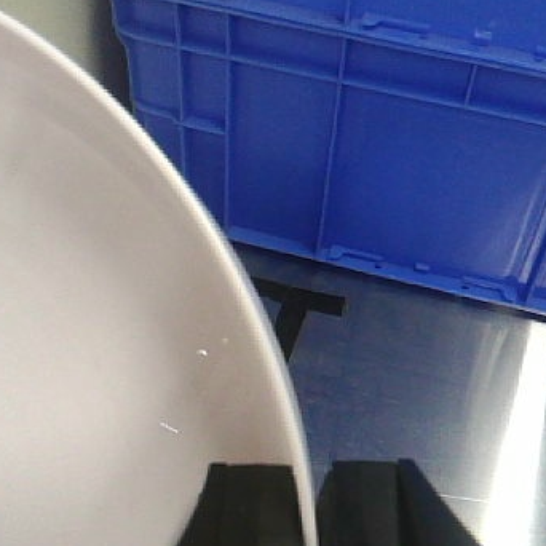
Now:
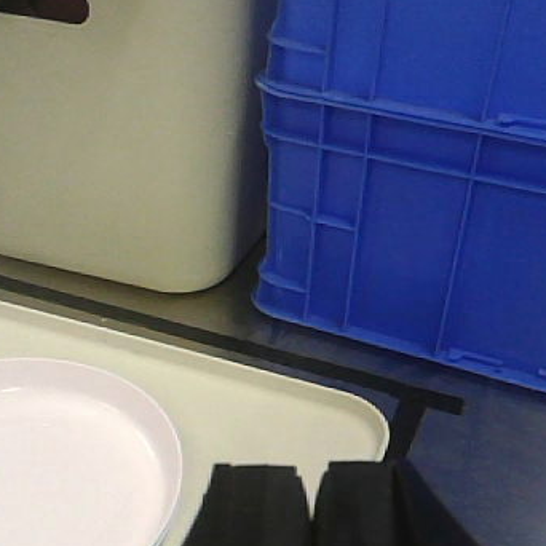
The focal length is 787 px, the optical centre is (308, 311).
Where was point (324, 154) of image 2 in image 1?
[184, 55]
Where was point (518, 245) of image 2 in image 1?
[390, 147]
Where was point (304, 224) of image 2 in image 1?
[172, 127]
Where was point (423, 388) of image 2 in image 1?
[306, 290]
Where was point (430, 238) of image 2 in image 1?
[303, 141]
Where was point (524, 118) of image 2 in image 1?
[389, 20]
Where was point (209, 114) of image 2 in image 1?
[54, 9]
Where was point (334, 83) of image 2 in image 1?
out of view
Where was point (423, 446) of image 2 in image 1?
[304, 351]
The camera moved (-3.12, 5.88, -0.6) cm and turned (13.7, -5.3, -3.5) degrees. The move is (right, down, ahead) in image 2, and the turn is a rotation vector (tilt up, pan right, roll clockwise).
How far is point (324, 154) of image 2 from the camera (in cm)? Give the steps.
In image 1: (184, 55)
Lens distortion: small
With the camera's turn undone = (184, 55) rotated by (-13.7, 5.3, 3.5) degrees = (271, 249)
Disparity in y = 249 − 154 = 95 px
Pixels from centre = 249 − 311 = -62 px
Depth = (focal length × move down − pixels from centre × move ahead) ÷ disparity = (787 × 5.88 − (-62) × (-0.6)) ÷ 95 = (4627.56 − 37.2) ÷ 95 = 4590.36 ÷ 95 = 48.3 cm
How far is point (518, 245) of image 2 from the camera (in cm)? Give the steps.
In image 1: (390, 147)
Lens distortion: small
With the camera's turn undone = (390, 147) rotated by (-13.7, 5.3, 3.5) degrees = (467, 344)
Disparity in y = 344 − 245 = 99 px
Pixels from centre = 344 − 311 = 33 px
Depth = (focal length × move down − pixels from centre × move ahead) ÷ disparity = (787 × 5.88 − 33 × (-0.6)) ÷ 99 = (4627.56 − (-19.8)) ÷ 99 = 4647.36 ÷ 99 = 46.9 cm
